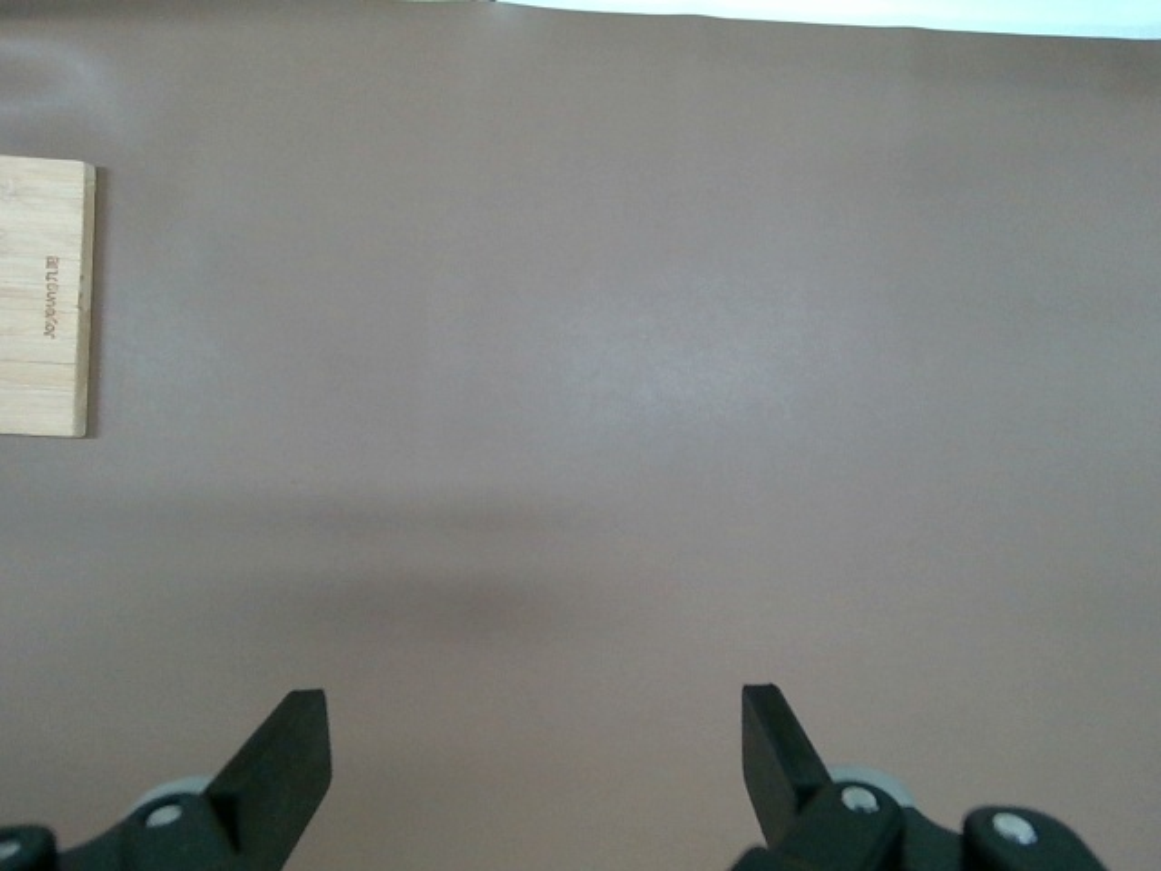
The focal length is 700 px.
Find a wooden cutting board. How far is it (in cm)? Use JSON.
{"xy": [46, 195], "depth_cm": 59.8}
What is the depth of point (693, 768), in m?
0.640
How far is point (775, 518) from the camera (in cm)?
63.3
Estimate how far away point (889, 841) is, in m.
0.096
